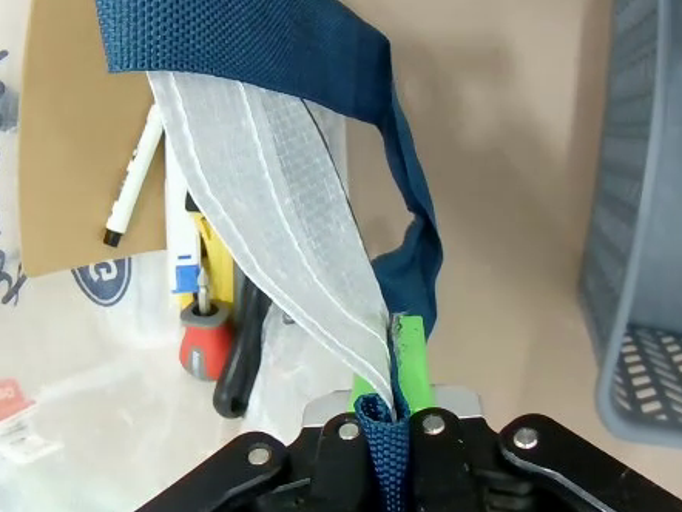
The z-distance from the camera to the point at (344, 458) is 99 millimetres.
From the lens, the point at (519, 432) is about 101 millimetres away.
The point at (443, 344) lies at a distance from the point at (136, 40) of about 275 millimetres.
